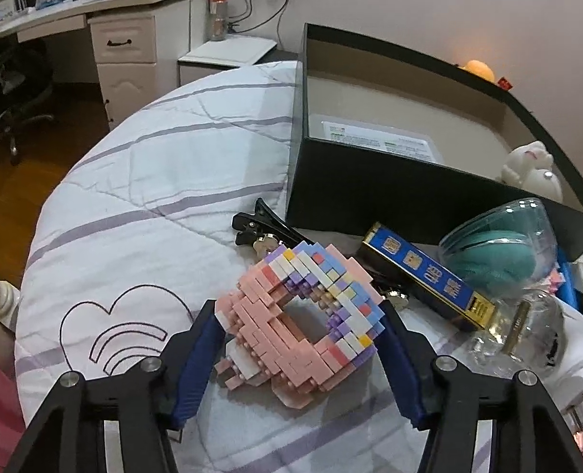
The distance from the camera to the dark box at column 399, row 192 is one hundred thirty-two millimetres.
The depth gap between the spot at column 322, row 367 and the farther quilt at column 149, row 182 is sixty-seven millimetres.
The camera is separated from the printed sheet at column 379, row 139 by one hundred sixty-three millimetres.
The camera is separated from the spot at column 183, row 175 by one hundred sixty-three millimetres.
